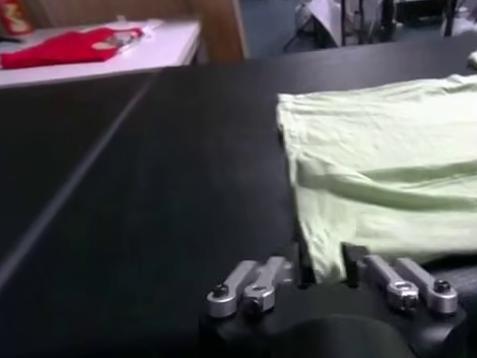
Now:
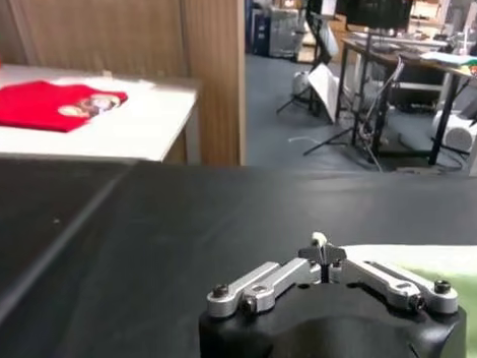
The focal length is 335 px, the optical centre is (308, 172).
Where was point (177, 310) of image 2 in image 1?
[208, 128]
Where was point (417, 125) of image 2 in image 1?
[426, 36]
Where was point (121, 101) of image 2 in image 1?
[138, 35]
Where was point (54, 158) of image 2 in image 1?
[101, 75]
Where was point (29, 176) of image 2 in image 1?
[89, 86]
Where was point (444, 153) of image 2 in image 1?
hidden
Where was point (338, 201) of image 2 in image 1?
[319, 66]
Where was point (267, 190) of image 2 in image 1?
[264, 68]
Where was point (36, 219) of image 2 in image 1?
[104, 105]
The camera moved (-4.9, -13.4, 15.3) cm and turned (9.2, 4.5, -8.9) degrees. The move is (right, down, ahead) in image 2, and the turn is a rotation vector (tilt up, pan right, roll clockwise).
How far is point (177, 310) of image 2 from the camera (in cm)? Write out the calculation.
Same point in image 1: (208, 128)
Lens distortion: small
Without the rotation = (208, 128) rotated by (-9.2, -4.5, 8.9) degrees = (184, 164)
Parallax in y = 164 − 310 = -146 px
Pixels from centre = 164 − 172 = -8 px
Depth = (focal length × move down − pixels from centre × move ahead) ÷ parallax = (335 × (-13.4) − (-8) × 15.3) ÷ (-146) = (-4489 − (-122.4)) ÷ (-146) = -4366.6 ÷ (-146) = 29.9 cm
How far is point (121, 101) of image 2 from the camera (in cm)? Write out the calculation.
Same point in image 1: (138, 35)
Lens distortion: small
Without the rotation = (138, 35) rotated by (-9.2, -4.5, 8.9) degrees = (134, 64)
Parallax in y = 64 − 101 = -37 px
Pixels from centre = 64 − 172 = -108 px
Depth = (focal length × move down − pixels from centre × move ahead) ÷ parallax = (335 × (-13.4) − (-108) × 15.3) ÷ (-37) = (-4489 − (-1652.4)) ÷ (-37) = -2836.6 ÷ (-37) = 76.7 cm
